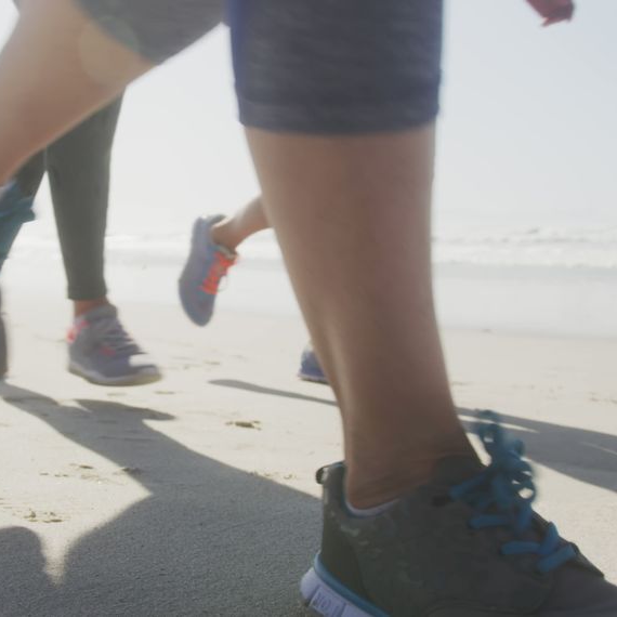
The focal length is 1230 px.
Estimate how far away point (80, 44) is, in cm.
97.0
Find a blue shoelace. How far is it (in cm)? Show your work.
Location: (509, 497)
Endpoints: (478, 411), (546, 573)
Span in pixels = sqrt((546 - 478)^2 + (573 - 411)^2) = 176 px
Real span: about 12.8 cm
Distance = focal length * real span / span in pixels = 1230 * 12.8 / 176 = 89.5 cm
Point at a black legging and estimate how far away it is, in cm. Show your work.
Location: (79, 197)
Endpoints: (79, 126), (79, 298)
Span in pixels = 298 - 126 = 172 px
Real span: about 25.7 cm
Distance = focal length * real span / span in pixels = 1230 * 25.7 / 172 = 183.8 cm
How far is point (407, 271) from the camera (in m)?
0.878
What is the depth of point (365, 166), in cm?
85.6
